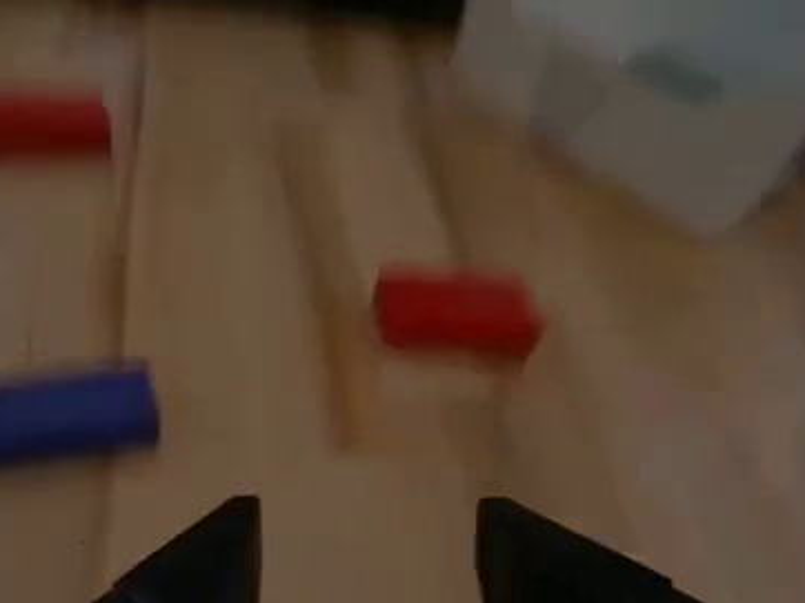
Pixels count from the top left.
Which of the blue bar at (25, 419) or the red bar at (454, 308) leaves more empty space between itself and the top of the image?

The blue bar

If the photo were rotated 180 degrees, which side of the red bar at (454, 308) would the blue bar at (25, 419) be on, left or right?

Right

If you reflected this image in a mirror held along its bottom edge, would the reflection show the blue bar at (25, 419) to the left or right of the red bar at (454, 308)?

Left

